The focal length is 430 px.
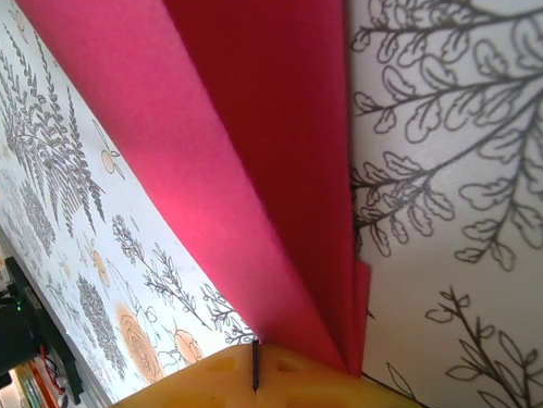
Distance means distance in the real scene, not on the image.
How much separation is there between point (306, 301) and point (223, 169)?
0.027m

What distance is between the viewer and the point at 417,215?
0.178 feet

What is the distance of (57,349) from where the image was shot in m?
0.370

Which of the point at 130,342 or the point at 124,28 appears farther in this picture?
the point at 130,342

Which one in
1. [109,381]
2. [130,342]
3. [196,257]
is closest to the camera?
[196,257]

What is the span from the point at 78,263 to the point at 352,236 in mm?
193

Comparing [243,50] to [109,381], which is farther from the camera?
[109,381]

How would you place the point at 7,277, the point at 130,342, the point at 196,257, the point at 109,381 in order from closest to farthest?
the point at 196,257 < the point at 130,342 < the point at 109,381 < the point at 7,277

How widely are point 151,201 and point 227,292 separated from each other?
0.036m

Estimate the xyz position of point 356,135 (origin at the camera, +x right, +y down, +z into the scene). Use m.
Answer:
(0.011, -0.009, 0.057)

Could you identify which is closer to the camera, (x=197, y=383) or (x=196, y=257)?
(x=197, y=383)

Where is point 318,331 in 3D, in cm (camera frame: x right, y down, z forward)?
(0.8, 2.2, 7.3)

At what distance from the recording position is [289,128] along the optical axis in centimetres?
6.1

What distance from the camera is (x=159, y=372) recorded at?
0.169m

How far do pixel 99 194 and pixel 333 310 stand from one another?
0.361 feet

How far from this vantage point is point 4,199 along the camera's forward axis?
366mm

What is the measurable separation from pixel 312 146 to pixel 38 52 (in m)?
0.136

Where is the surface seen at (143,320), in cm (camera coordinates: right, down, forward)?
(-5.0, 4.5, 16.2)

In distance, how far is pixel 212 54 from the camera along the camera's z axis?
0.064 m

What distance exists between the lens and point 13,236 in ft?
1.339

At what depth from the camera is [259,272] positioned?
0.080 metres

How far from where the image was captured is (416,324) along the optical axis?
0.198 ft

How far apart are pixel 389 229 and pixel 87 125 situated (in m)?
0.112
